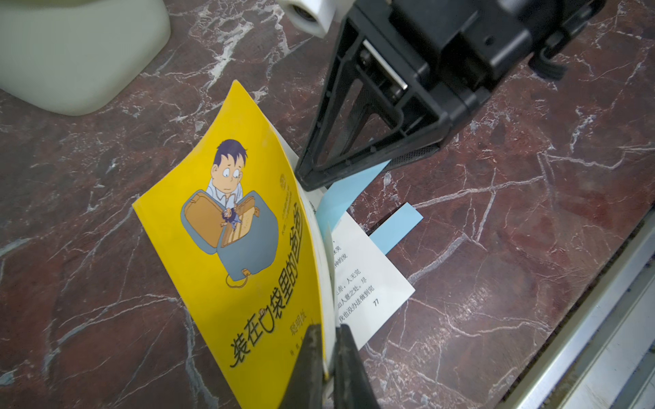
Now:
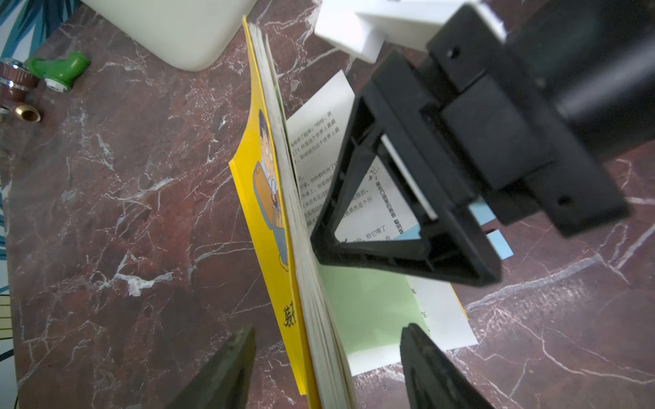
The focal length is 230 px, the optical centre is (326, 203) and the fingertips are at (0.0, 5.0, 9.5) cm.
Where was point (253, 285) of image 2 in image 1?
[152, 348]
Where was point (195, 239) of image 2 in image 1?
[61, 311]
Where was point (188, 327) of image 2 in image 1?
out of view
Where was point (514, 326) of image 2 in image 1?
[424, 309]
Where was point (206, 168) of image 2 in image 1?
[86, 218]
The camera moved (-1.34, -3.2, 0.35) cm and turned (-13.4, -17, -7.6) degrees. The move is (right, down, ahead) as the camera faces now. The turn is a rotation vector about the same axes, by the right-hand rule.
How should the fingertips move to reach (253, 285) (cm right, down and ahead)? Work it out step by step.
Same point in image 1: (152, 348)
Lens distortion: small
Without the rotation = (152, 348) rotated by (13.4, 17, 7.6) degrees = (242, 252)
Shift in y = 252 - 285 = -33 px
Pixels from centre = 252 - 203 = 49 px
Depth = (focal length × move down - pixels from centre × move ahead) / shift = (230 × (-3.2) - 49 × 0.35) / (-33) = (-736 - 17.15) / (-33) = -753.15 / (-33) = 22.8 cm
Right of the camera ≈ -7.2 cm
Down from the camera ≈ 7.6 cm
From the fingertips = (right, down, depth) - fingertips = (-7.2, 7.6, 22.8) - (0.0, 5.0, 9.5) = (-7.2, 2.6, 13.3) cm
Between the fingers? no
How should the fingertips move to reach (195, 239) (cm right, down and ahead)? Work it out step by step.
Same point in image 1: (61, 311)
Lens distortion: small, but non-square pixels can throw off triangulation
Estimated depth ≈ 25.3 cm
Right of the camera ≈ -14.5 cm
Down from the camera ≈ 3.7 cm
From the fingertips = (right, down, depth) - fingertips = (-14.5, 3.7, 25.3) - (0.0, 5.0, 9.5) = (-14.5, -1.3, 15.8) cm
Between the fingers? no
